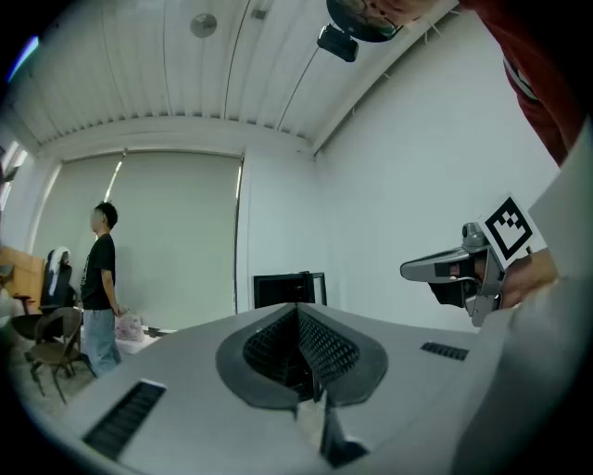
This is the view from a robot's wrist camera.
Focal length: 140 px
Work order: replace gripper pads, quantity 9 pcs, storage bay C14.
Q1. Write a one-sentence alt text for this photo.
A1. A fisheye view over a gripper in a white-walled room, with a person standing on the left and a hand holding a device with a square marker on the right.

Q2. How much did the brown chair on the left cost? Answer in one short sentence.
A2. The photo can't tell me what the chair cost.

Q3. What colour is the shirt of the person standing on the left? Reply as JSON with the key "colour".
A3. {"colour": "black"}

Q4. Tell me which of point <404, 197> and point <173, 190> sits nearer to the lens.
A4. point <404, 197>

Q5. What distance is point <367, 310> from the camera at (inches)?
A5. approx. 47.8 in

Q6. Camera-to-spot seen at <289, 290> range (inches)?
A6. approx. 41.2 in

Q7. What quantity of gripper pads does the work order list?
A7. 9 pcs

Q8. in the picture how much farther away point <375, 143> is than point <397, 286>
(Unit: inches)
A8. approx. 8.7 in

